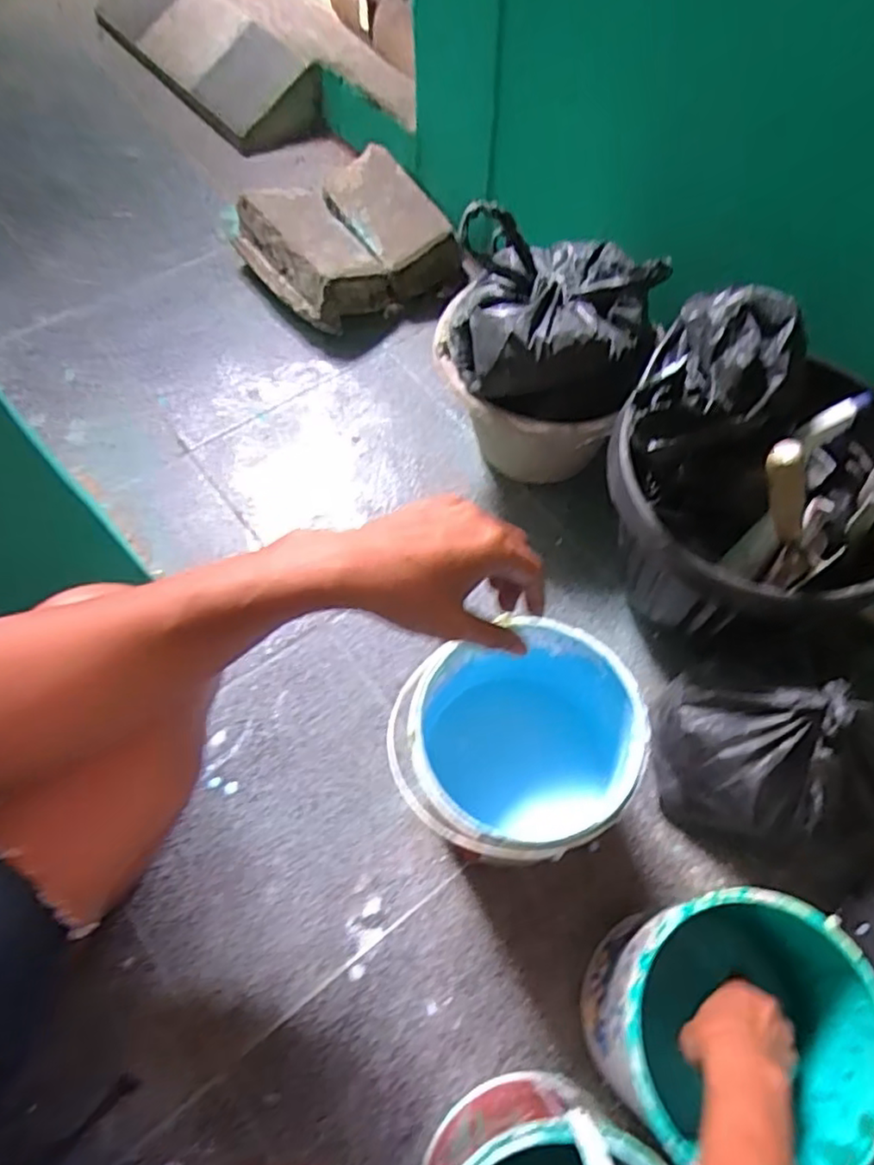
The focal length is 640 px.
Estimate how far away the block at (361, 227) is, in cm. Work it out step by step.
Endpoints: (258, 278), (438, 207)
Actual span ≈ 27.3 cm
Span in the image = √((438 - 258)² + (278 - 207)²) = 193 px
Depth = focal length × actual span / span in the image = 640 × 27.3 / 193 = 90.5 cm
